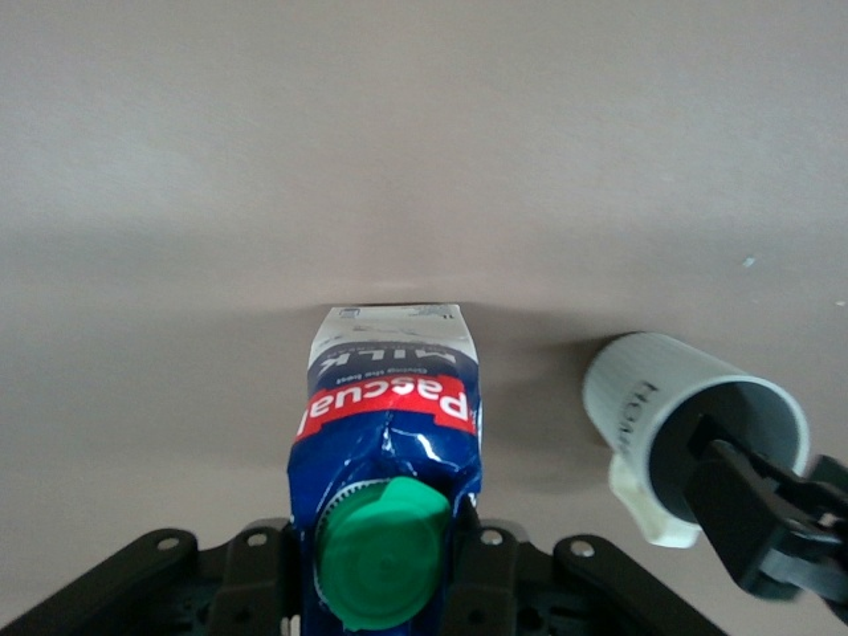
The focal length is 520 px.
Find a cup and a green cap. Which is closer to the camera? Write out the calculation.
Cup: pixel (649, 387), depth ≈ 25.9 cm
Green cap: pixel (378, 550), depth ≈ 11.7 cm
Depths: 11.7 < 25.9
Closer: green cap
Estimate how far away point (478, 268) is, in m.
0.318
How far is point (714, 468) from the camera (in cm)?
20.7
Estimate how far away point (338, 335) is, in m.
0.205
